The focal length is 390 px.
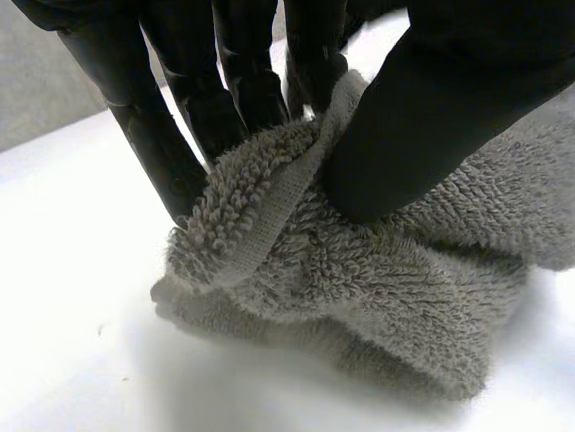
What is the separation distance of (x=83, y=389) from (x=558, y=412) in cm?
23.4

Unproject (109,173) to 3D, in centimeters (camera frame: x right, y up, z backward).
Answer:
(-20.4, 4.9, -45.6)

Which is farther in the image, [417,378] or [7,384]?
[7,384]

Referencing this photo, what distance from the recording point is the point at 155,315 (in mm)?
247

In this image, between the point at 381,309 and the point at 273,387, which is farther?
the point at 273,387

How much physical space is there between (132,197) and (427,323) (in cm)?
32.8

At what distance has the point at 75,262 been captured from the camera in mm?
319

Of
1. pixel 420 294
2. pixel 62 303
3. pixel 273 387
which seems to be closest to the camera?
pixel 420 294

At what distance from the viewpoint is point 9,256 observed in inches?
13.93

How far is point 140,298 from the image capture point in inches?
10.35

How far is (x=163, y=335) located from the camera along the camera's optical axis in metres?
0.233

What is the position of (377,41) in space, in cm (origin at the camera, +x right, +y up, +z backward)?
(16.6, 32.2, -72.1)

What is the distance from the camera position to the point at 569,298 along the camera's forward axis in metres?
0.204

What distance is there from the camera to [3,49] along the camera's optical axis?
22.74 inches

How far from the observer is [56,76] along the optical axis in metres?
0.625

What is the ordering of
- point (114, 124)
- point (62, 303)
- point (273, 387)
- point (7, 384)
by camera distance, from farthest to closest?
1. point (114, 124)
2. point (62, 303)
3. point (7, 384)
4. point (273, 387)

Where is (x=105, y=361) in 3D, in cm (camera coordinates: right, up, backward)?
(-10.5, -8.4, -22.6)

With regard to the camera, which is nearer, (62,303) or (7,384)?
(7,384)

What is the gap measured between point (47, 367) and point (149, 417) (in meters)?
0.084

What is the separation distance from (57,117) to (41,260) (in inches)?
15.79

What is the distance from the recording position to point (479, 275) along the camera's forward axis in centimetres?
14.9

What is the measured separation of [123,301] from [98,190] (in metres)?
0.204

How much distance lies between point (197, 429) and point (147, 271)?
0.132 metres
